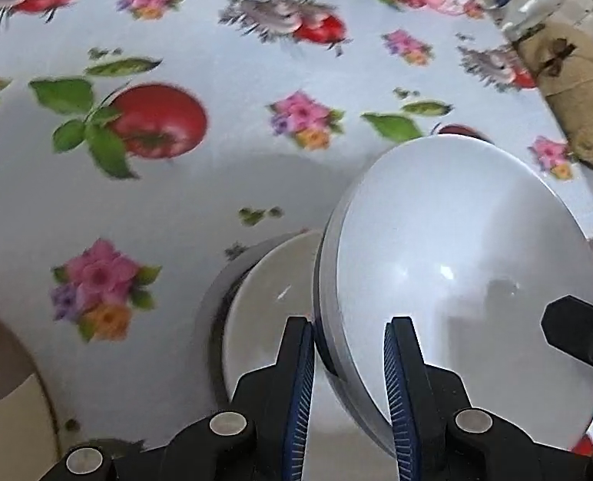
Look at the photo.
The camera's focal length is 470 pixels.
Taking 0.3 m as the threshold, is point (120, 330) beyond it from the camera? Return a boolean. False
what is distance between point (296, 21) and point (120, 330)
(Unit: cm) 30.2
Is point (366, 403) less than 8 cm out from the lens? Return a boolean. False
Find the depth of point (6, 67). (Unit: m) 0.274
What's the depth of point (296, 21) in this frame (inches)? 15.2
